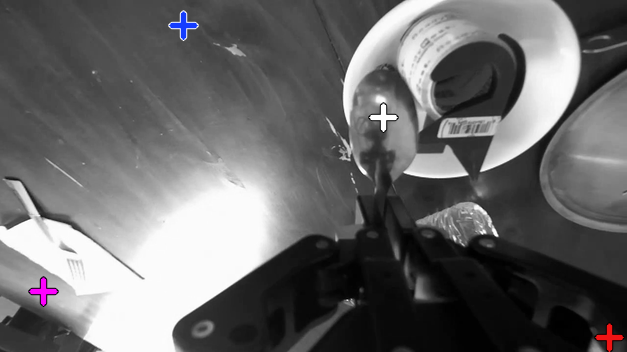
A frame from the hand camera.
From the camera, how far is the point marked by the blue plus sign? 0.258 m
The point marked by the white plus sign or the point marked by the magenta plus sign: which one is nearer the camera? the point marked by the white plus sign
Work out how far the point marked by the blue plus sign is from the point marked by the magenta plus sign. 0.619 m
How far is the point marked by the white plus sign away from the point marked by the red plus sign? 0.104 m
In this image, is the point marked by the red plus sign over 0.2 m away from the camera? no
